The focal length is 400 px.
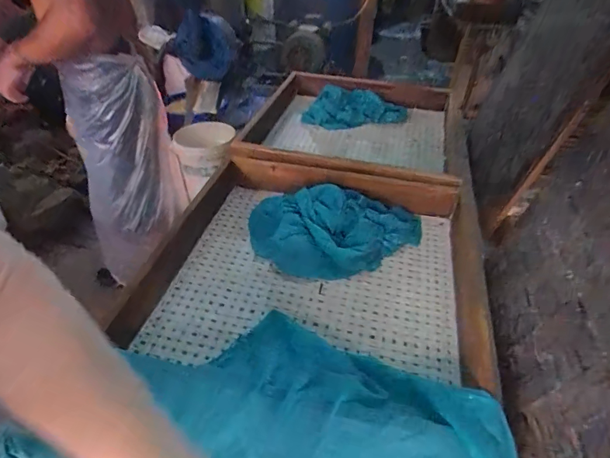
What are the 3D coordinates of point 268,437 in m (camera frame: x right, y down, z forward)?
(-0.040, 0.230, 0.443)

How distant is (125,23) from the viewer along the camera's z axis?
3.550 feet

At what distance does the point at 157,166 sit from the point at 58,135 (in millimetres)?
1443

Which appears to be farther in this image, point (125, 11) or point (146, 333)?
point (125, 11)

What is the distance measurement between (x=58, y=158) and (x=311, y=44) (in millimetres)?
1563

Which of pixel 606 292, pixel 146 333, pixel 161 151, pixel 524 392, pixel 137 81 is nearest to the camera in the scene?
pixel 606 292

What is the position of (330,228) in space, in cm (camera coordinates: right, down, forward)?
(4.7, -0.2, 73.5)

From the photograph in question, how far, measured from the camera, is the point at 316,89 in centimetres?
126.4

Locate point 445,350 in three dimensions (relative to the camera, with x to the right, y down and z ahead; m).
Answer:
(0.210, 0.181, 0.599)

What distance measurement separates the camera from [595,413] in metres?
0.40

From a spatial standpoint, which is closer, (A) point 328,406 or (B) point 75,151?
(A) point 328,406

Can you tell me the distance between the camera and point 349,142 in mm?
1073

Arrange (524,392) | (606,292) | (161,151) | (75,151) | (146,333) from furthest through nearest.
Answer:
(75,151) > (161,151) > (146,333) > (524,392) > (606,292)

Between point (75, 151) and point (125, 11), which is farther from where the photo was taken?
point (75, 151)

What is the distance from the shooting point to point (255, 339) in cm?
60.6

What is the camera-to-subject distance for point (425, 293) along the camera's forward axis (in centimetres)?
68.6

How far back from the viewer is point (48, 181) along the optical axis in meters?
1.99

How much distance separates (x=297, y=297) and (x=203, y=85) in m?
1.67

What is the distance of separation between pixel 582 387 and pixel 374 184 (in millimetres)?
495

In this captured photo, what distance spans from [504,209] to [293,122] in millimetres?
622

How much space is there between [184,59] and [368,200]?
155.4cm

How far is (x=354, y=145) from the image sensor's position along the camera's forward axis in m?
1.07

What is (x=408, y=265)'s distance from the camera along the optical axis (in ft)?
2.40
